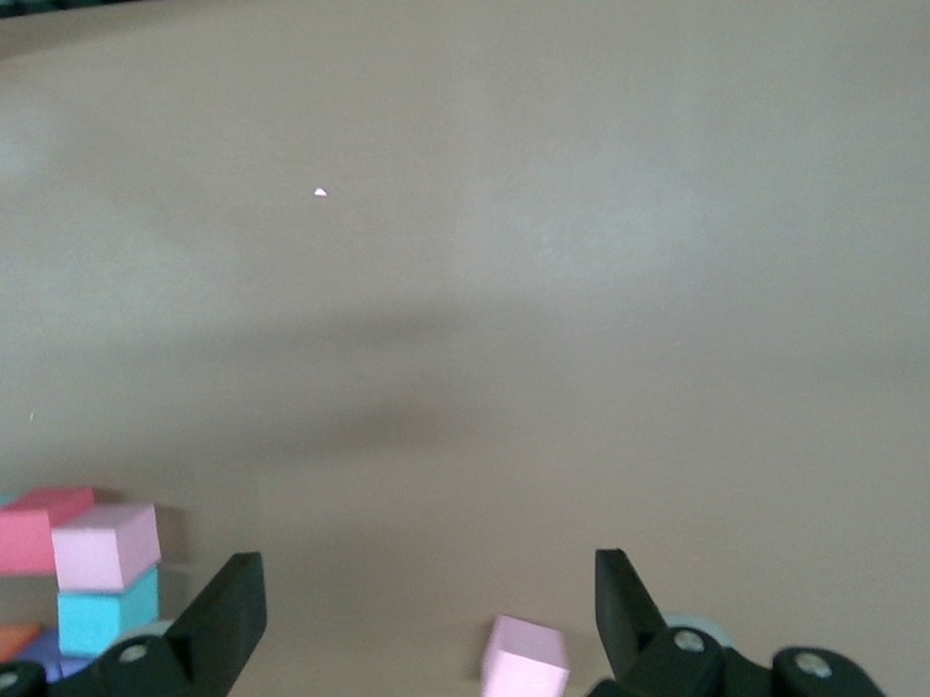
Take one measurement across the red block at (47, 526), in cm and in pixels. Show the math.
Actual span: about 8.6 cm
Edge pixels: (47, 488), (47, 574)
Apparent span = 574 - 488 = 86 px
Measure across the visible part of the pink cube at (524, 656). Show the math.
Actual span: about 7.8 cm
Edge pixels: (484, 656), (565, 656)
Apparent span = 565 - 484 = 81 px
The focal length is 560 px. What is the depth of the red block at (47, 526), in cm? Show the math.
Distance from the camera = focal length * actual span / apparent span = 560 * 8.6 / 86 = 56.0 cm
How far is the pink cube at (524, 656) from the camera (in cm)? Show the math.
Distance from the camera = focal length * actual span / apparent span = 560 * 7.8 / 81 = 53.9 cm
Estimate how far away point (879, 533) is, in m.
0.537
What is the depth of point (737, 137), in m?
0.492
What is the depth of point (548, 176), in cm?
50.4
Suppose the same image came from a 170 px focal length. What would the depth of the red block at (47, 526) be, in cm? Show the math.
Distance from the camera = focal length * actual span / apparent span = 170 * 8.6 / 86 = 17.0 cm
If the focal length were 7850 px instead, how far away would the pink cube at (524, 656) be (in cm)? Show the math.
Distance from the camera = focal length * actual span / apparent span = 7850 * 7.8 / 81 = 755.9 cm
